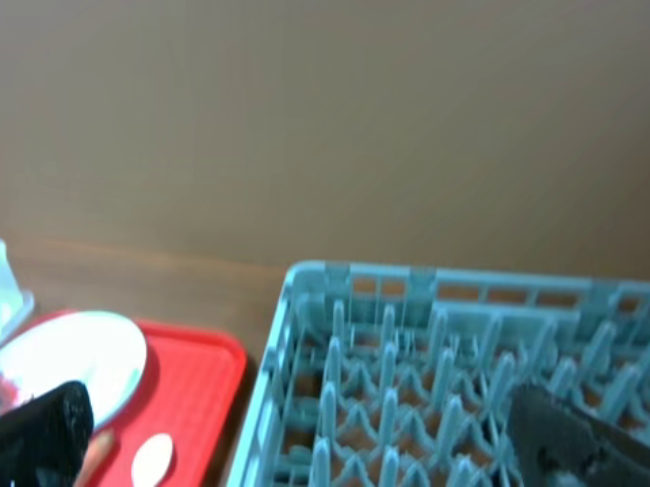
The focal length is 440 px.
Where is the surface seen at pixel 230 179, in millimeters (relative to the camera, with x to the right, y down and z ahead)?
(-131, -89, 603)

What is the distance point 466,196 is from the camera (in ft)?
1.81

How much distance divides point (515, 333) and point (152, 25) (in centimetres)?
55.5

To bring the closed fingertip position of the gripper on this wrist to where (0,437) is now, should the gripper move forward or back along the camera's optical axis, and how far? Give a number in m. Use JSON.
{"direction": "back", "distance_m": 0.030}

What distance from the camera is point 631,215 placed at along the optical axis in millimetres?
526

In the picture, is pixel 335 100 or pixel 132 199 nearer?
pixel 335 100

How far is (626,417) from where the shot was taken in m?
0.43

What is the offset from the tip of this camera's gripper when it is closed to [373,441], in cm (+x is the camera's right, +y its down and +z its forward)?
(5.1, 15.6, 32.9)

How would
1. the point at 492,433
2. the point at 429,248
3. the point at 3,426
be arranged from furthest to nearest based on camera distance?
the point at 429,248 > the point at 492,433 > the point at 3,426

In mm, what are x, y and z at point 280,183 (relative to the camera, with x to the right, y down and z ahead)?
(-60, -81, 593)

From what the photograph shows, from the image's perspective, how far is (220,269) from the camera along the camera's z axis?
25.95 inches

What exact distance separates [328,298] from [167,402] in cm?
21.2

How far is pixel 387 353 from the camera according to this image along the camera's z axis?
1.443 feet

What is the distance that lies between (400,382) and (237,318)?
226mm

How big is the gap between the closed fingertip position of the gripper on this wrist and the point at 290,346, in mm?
388

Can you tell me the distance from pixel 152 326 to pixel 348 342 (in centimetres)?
24.4

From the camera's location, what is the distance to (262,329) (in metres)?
0.56

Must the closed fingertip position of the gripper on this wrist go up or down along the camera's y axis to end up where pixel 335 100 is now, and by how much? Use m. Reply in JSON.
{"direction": "up", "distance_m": 0.203}

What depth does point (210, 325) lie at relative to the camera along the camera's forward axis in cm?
56.3

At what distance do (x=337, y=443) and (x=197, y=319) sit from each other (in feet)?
0.82

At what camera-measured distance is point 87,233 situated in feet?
2.34

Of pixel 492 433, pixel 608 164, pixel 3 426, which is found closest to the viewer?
pixel 3 426

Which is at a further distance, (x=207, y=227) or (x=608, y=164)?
(x=207, y=227)

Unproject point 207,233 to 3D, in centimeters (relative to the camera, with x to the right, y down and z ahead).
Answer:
(-17.9, -1.5, 66.2)

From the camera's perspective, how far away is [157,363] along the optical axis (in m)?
0.51

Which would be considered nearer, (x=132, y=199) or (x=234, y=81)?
(x=234, y=81)

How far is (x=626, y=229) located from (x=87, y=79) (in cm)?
70.2
